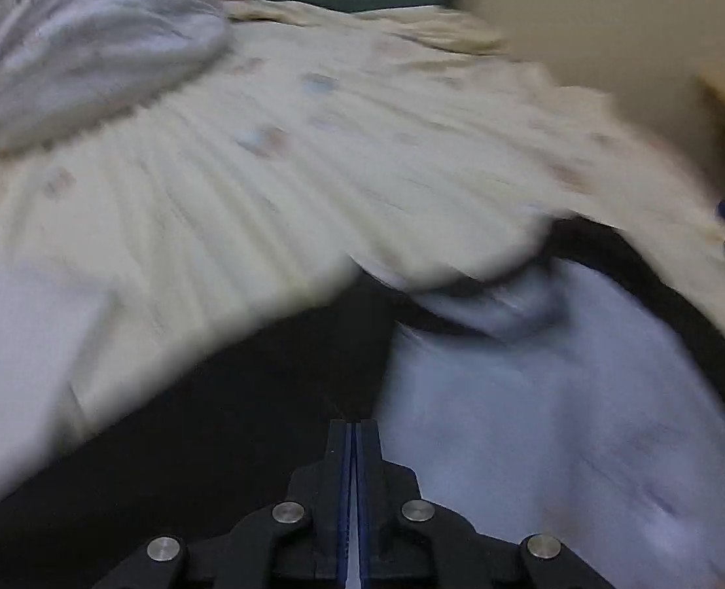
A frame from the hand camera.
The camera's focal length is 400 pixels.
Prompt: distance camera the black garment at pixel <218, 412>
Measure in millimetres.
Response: I'd estimate 175 millimetres.

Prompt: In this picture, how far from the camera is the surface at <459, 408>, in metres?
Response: The surface at <459, 408> sits about 0.196 metres away.

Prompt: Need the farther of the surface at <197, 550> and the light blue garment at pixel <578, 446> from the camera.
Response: That would be the light blue garment at pixel <578, 446>.

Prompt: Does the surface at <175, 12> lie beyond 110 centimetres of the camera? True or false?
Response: False

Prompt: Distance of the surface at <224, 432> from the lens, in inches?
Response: Maybe 6.7 inches.

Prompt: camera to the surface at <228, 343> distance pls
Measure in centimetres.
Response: It's about 20.7 centimetres away.

